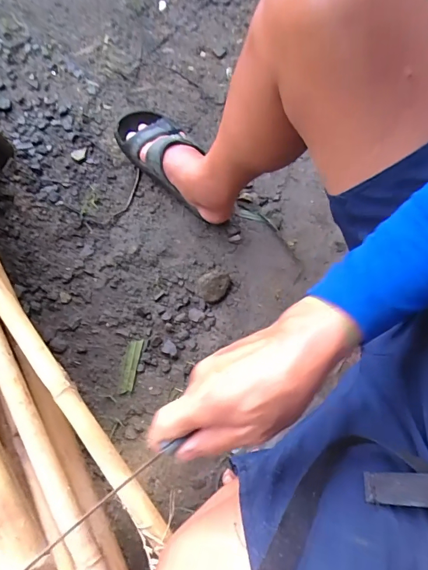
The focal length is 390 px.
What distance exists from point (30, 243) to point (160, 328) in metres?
0.300

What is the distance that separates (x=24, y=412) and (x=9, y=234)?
0.394 meters

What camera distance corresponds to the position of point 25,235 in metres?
0.760

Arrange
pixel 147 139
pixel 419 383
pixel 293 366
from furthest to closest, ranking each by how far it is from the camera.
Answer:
pixel 147 139, pixel 419 383, pixel 293 366

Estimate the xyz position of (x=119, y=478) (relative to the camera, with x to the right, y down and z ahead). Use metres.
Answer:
(-0.117, 0.241, 0.492)

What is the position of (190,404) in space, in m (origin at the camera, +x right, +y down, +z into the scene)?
(-0.017, 0.087, 0.288)

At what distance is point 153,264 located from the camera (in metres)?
0.759

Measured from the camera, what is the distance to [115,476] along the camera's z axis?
492 millimetres

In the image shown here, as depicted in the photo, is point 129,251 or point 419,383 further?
point 129,251

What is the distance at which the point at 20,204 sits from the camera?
2.536 ft

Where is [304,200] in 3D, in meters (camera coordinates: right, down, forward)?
(0.181, -0.169, 0.793)

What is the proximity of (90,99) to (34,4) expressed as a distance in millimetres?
274

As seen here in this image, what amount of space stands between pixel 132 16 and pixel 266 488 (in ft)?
3.135

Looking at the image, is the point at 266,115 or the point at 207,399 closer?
the point at 207,399

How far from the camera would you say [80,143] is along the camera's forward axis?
0.806 m

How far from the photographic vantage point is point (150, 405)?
0.709m

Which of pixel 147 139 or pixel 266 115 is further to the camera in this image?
pixel 147 139

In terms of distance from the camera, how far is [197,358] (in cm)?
72.9

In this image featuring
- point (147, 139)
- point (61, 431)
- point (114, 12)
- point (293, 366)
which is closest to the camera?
point (293, 366)

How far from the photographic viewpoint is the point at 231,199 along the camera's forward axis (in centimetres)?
66.2

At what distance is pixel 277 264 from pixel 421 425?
0.439 meters

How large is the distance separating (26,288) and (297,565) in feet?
2.109

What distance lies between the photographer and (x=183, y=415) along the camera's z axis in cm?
28.8
